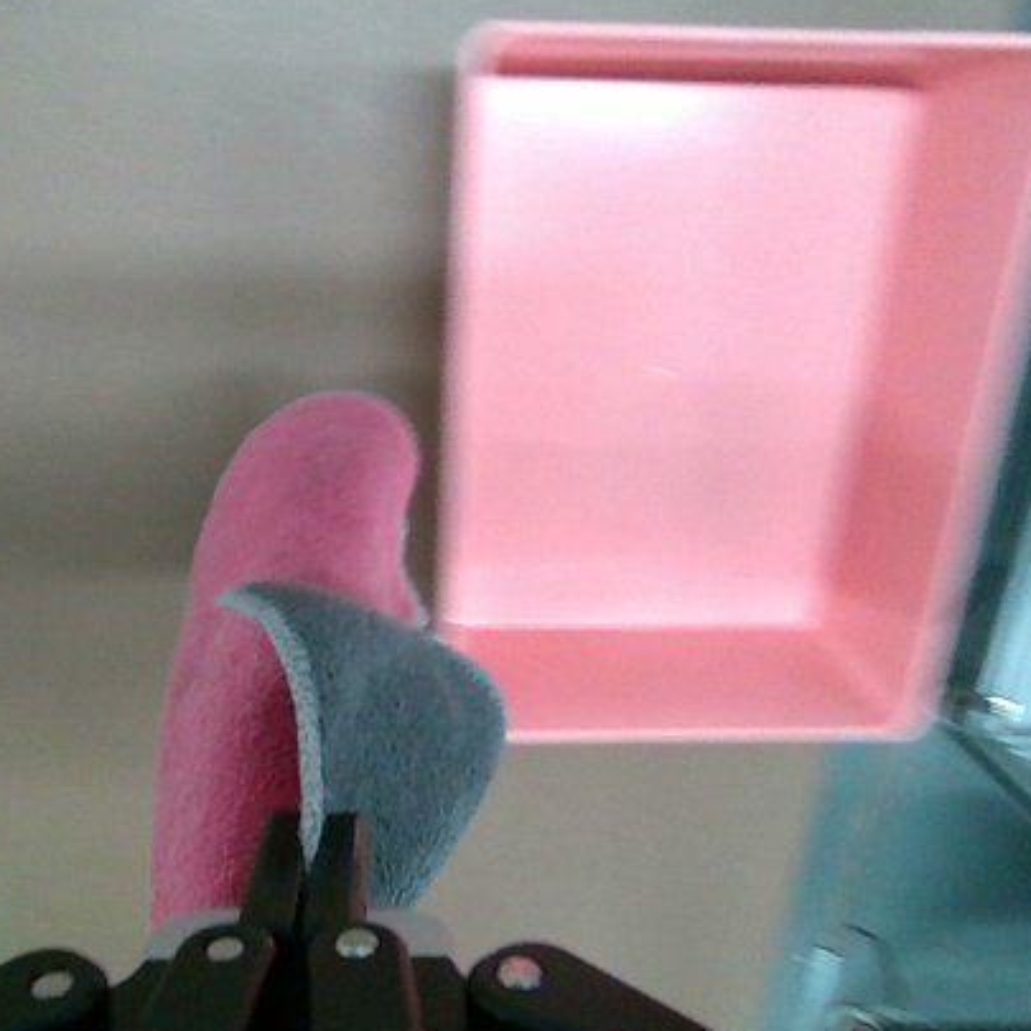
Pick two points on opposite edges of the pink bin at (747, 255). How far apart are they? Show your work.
Physical span ≈ 32.6 cm
Edges: (751, 737), (776, 30)
Span in pixels = √((776 - 751)² + (737 - 30)²) = 707 px
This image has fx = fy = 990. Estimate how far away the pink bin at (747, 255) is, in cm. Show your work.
Depth = focal length × physical span / span in pixels = 990 × 32.6 / 707 = 45.6 cm
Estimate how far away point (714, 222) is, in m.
0.500
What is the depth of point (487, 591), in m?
0.566
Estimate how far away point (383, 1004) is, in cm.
10.2
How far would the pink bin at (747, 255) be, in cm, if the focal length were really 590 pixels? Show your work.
Depth = focal length × physical span / span in pixels = 590 × 32.6 / 707 = 27.2 cm
